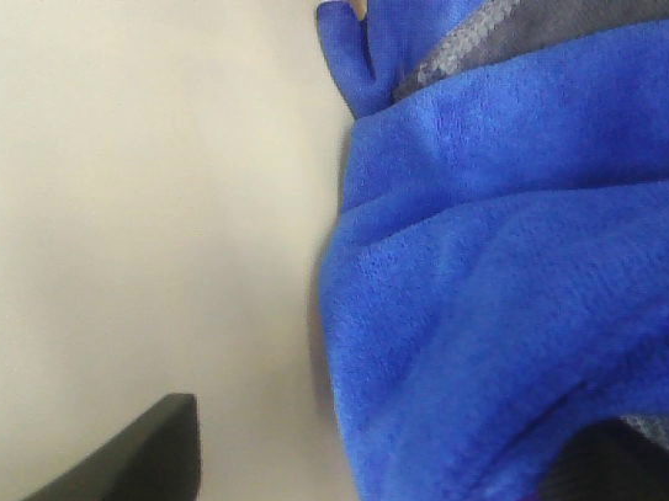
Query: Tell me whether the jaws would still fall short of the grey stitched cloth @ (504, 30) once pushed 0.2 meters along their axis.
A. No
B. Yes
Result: A. No
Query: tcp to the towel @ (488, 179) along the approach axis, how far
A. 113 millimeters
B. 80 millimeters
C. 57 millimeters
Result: B. 80 millimeters
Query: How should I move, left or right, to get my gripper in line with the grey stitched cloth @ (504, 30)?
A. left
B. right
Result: B. right
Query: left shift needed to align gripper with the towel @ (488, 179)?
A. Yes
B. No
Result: B. No
